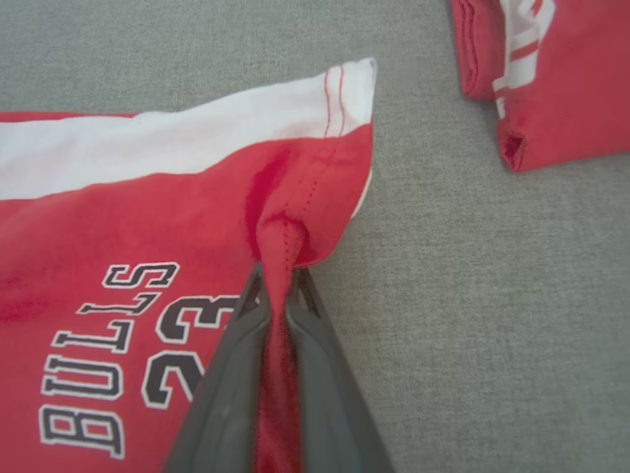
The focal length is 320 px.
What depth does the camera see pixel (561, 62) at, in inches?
5.4 inches.
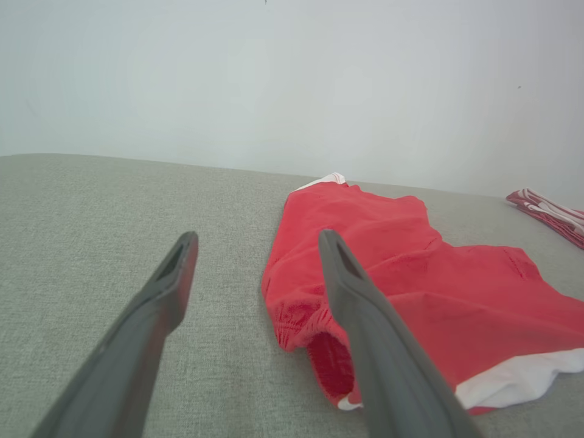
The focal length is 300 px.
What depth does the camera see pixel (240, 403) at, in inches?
6.6 inches.
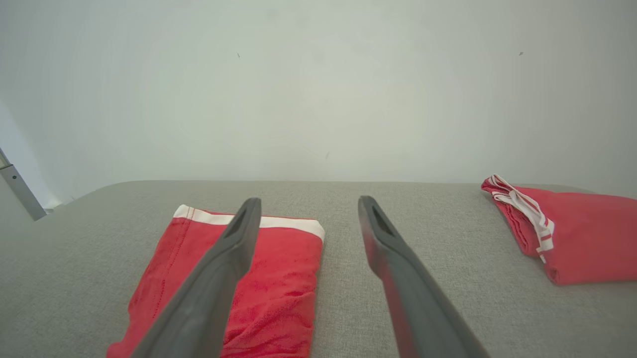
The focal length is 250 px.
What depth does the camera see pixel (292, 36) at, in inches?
20.2 inches.
